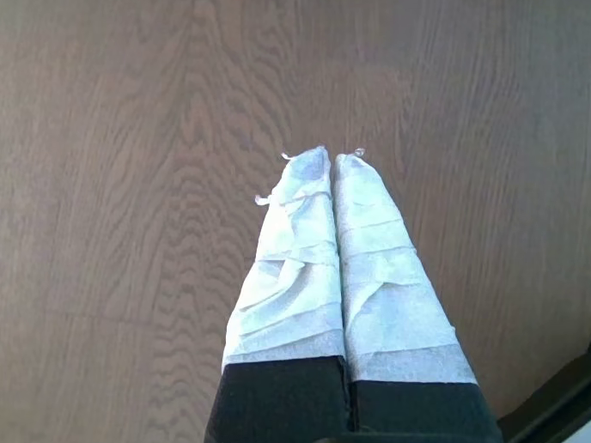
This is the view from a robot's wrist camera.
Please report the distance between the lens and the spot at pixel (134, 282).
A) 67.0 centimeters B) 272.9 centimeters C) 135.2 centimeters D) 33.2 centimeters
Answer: A)
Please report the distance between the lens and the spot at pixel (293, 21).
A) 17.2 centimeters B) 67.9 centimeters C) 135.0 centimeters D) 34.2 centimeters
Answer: B)
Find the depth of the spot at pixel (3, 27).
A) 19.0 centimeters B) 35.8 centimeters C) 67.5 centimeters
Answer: C)
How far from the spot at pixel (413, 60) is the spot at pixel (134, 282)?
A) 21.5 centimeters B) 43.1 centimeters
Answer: B)
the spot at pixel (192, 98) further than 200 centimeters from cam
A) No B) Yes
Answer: A)
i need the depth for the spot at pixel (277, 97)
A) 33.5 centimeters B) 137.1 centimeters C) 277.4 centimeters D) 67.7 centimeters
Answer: D)
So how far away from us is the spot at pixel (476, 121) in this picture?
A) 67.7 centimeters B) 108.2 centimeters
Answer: A)
